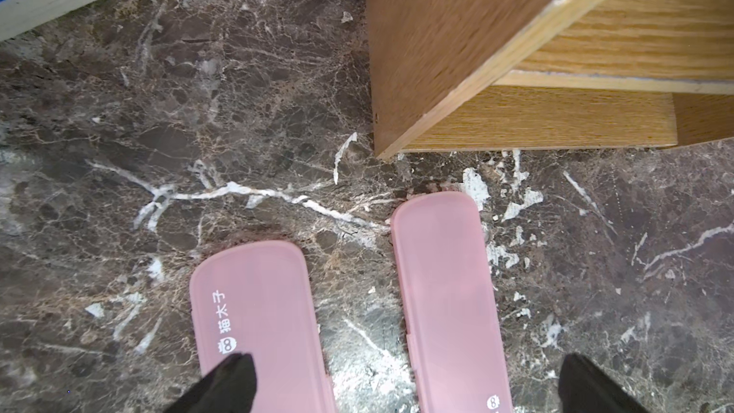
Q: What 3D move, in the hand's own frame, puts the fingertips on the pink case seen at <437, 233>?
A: right by 1.0 inches, down by 2.4 inches, forward by 6.1 inches
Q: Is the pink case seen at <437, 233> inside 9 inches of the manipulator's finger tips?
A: yes
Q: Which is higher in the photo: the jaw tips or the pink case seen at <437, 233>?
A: the pink case seen at <437, 233>
